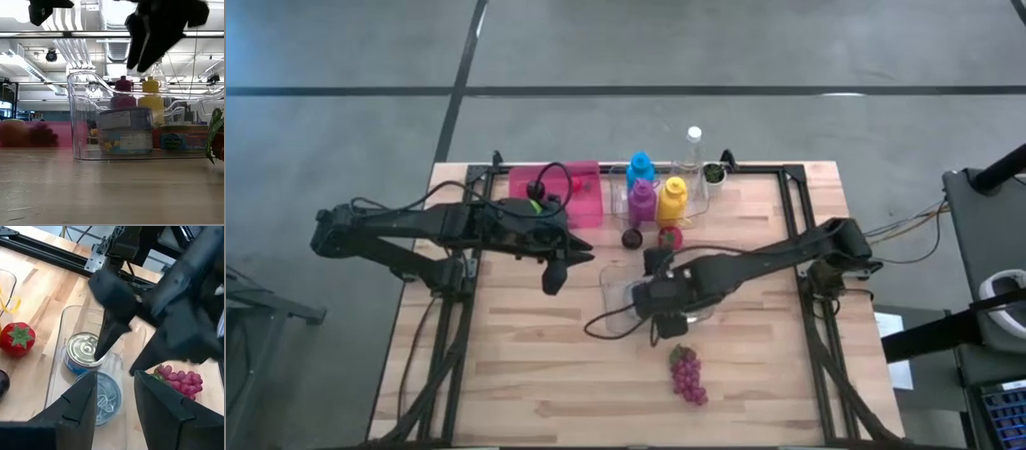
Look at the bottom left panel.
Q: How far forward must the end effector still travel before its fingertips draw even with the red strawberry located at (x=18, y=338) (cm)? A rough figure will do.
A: 26 cm
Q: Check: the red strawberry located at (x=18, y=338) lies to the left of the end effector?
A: Yes
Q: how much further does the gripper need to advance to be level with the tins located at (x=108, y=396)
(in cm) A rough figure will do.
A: 20 cm
